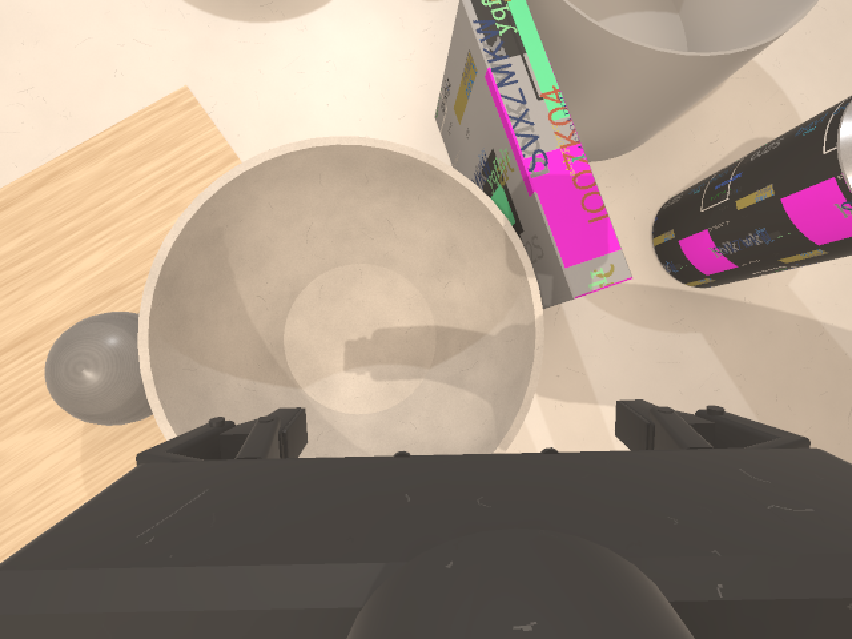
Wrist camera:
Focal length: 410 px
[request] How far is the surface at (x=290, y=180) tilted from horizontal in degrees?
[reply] 82
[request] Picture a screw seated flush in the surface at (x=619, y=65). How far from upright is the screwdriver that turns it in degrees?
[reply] 89
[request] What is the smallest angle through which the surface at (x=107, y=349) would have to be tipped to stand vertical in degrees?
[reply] 65
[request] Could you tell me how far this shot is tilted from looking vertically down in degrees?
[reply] 8
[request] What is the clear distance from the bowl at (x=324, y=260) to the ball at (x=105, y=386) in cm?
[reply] 2.0
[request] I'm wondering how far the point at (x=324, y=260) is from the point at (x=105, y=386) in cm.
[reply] 12.0
